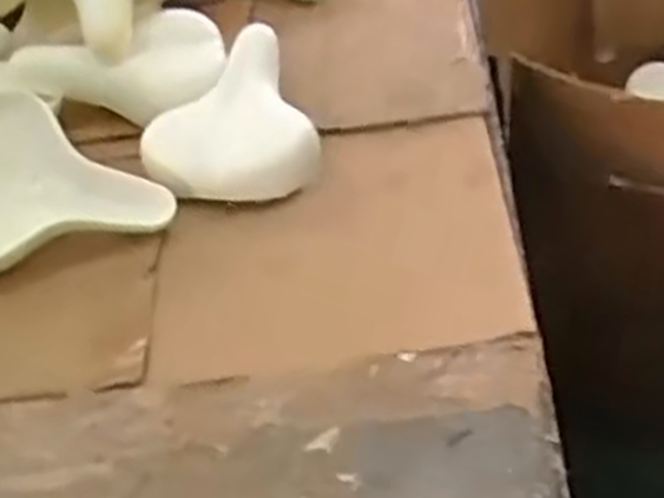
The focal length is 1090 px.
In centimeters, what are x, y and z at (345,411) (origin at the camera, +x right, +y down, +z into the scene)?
(1.1, 14.1, 94.4)

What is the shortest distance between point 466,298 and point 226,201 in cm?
29.4

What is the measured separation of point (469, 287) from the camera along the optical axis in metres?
1.052

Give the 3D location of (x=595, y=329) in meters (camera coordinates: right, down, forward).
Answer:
(0.392, 0.120, 1.626)

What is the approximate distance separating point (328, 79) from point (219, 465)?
0.606 metres

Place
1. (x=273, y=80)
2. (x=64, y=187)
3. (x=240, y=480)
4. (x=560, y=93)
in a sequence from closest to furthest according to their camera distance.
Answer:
(x=240, y=480)
(x=64, y=187)
(x=273, y=80)
(x=560, y=93)

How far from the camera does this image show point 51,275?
1135mm

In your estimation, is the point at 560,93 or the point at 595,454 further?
the point at 595,454

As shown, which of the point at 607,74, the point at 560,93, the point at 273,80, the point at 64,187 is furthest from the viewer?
the point at 607,74

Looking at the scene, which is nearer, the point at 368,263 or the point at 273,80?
the point at 368,263

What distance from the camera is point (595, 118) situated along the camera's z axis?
54.37 inches

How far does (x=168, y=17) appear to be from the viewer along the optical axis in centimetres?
139.8

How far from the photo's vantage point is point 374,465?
868 millimetres

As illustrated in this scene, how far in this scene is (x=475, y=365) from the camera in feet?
3.174

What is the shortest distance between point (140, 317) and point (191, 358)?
0.084 m

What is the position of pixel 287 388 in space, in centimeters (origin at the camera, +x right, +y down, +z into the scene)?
(-4.1, 12.7, 99.3)

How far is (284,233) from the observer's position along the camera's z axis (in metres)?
1.131

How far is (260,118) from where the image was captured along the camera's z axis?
122.0cm

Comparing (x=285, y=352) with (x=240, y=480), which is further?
(x=285, y=352)

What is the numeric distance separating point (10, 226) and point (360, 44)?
0.494 metres

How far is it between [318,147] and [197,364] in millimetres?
319

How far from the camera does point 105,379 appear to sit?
102.4 centimetres

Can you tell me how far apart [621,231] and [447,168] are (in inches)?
15.63
